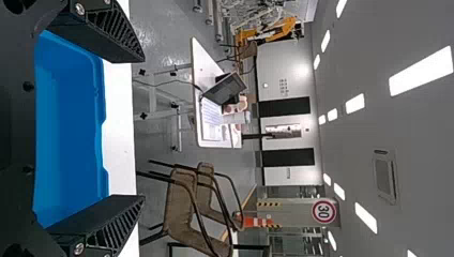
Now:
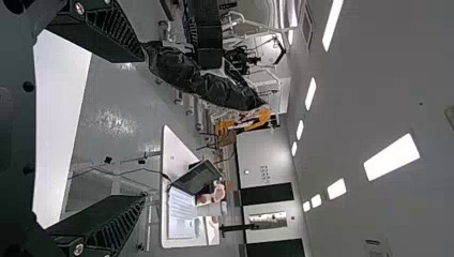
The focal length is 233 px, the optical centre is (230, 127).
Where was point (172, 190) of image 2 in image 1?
[204, 100]
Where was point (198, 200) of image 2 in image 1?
[224, 110]
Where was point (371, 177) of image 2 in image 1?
[393, 92]
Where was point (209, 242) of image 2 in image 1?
[233, 145]
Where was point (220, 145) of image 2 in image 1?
[240, 57]
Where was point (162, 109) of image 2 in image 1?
[181, 19]
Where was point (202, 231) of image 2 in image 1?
[228, 136]
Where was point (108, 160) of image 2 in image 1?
[142, 72]
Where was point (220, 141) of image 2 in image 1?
[240, 54]
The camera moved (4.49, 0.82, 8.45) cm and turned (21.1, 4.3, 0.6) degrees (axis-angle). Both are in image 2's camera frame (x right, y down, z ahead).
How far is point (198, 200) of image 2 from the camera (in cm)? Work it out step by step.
Match in image 1: (224, 110)
Lens distortion: small
Without the rotation = (224, 110) rotated by (-21.1, -4.3, -0.6) degrees = (206, 198)
Shift in x = 206 - 198 = 8 px, too small to triangulate
Estimated depth: about 158.1 cm
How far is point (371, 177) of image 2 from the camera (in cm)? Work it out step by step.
Match in image 1: (393, 92)
Lens distortion: small
Without the rotation = (393, 92) rotated by (-21.1, -4.3, -0.6) degrees = (370, 177)
Shift in x = 370 - 371 = -1 px, too small to triangulate
Estimated depth: about 325.9 cm
